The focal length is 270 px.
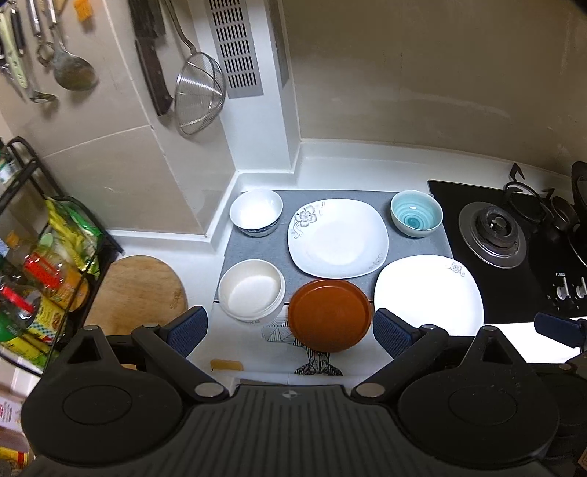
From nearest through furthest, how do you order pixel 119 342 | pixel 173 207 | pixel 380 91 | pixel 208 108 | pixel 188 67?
pixel 119 342, pixel 188 67, pixel 208 108, pixel 173 207, pixel 380 91

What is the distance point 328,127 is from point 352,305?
48.0 centimetres

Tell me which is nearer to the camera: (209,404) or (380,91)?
(209,404)

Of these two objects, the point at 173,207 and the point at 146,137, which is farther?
the point at 173,207

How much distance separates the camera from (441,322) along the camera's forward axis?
433 millimetres

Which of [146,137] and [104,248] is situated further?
[104,248]

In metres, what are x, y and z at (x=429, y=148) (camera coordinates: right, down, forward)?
(0.392, -0.279, 0.672)

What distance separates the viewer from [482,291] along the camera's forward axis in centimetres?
46.0

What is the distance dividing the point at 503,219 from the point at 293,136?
562 mm

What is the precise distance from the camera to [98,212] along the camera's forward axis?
55.6 cm

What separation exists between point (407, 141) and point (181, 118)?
1.929ft

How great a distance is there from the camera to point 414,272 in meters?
0.488

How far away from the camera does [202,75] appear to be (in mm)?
378

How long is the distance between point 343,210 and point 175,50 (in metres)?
0.471

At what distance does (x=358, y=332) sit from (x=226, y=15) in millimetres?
623

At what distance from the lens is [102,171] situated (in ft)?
1.426

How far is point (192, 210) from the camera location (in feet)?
1.655

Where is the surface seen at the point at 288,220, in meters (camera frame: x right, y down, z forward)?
(-0.005, -0.060, 0.620)

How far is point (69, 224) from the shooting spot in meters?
0.483

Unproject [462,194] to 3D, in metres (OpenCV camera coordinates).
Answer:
(0.457, -0.139, 0.622)

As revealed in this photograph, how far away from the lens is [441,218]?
0.529 m

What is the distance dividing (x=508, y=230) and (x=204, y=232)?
703 millimetres

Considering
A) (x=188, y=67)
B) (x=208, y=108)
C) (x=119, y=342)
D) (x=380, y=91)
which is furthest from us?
(x=380, y=91)
